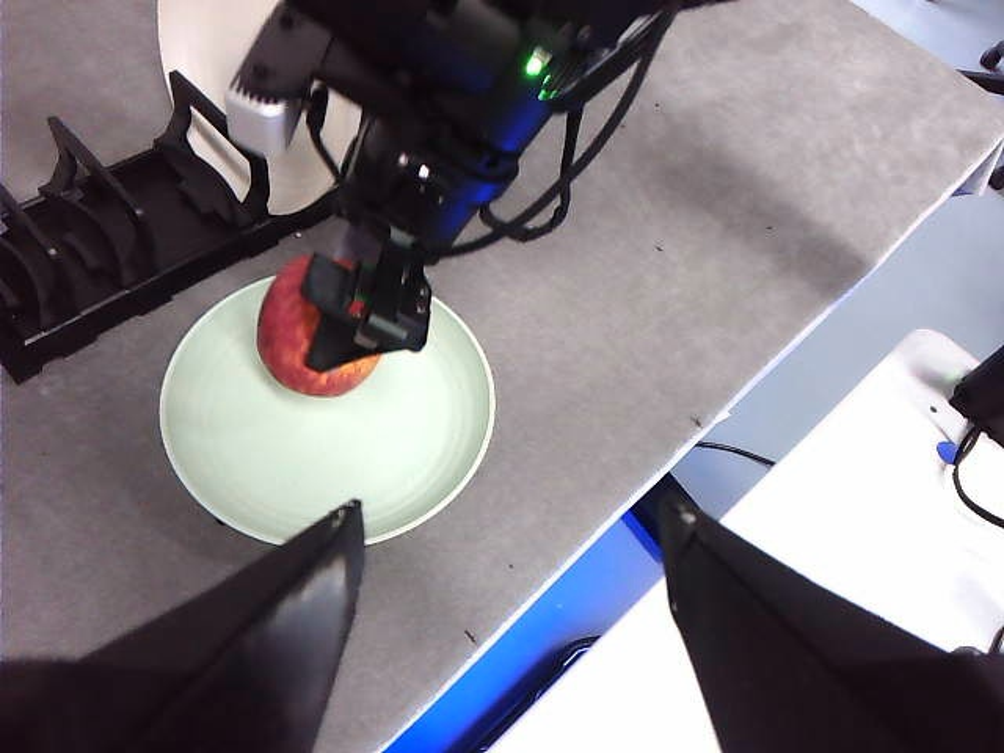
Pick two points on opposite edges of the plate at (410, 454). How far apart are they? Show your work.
Actual size ≈ 19.7 cm
Opposite edges: (160, 394), (489, 442)
Size in pixels = √((489 - 160)² + (442 - 394)²) = 332 px
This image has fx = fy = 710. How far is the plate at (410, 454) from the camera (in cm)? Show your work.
Depth = focal length × actual size / size in pixels = 710 × 19.7 / 332 = 42.1 cm
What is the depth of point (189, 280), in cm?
48.9
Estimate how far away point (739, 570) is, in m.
0.099
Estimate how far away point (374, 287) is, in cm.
35.0
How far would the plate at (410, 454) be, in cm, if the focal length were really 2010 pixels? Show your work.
Depth = focal length × actual size / size in pixels = 2010 × 19.7 / 332 = 119.3 cm
